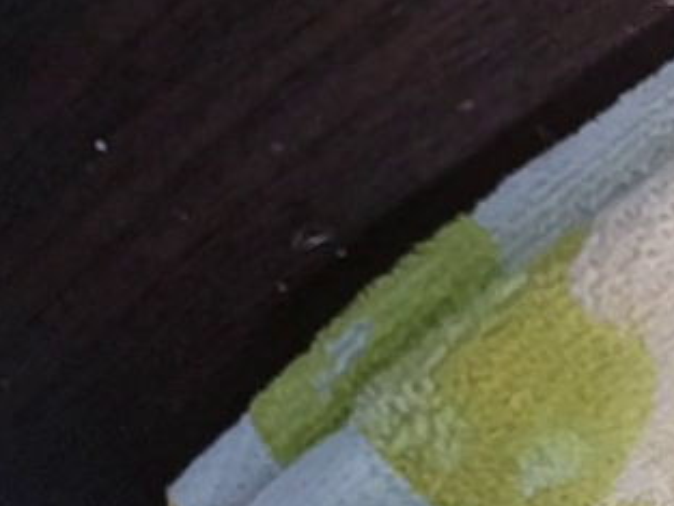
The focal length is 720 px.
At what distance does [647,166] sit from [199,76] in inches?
2.19

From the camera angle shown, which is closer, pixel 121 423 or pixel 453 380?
pixel 453 380

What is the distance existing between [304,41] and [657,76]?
4.6 centimetres

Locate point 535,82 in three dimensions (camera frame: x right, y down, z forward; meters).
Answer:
(0.025, -0.022, 0.089)

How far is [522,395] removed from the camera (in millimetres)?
76

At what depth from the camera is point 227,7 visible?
0.09 m

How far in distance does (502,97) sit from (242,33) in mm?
34

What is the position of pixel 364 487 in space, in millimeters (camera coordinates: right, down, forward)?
(3, 25, 76)

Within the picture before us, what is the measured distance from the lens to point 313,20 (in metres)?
0.09

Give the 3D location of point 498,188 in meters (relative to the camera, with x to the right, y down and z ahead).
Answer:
(0.021, -0.008, 0.091)

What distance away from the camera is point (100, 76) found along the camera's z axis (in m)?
0.09

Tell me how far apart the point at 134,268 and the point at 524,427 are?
0.171ft

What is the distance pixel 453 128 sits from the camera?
90mm

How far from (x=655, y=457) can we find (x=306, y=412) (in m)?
0.04

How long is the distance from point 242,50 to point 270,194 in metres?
0.02

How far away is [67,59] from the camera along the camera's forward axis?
0.09 meters

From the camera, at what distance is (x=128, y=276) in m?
0.09

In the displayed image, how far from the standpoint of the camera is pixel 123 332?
0.305 ft

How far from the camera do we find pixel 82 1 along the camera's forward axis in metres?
0.09
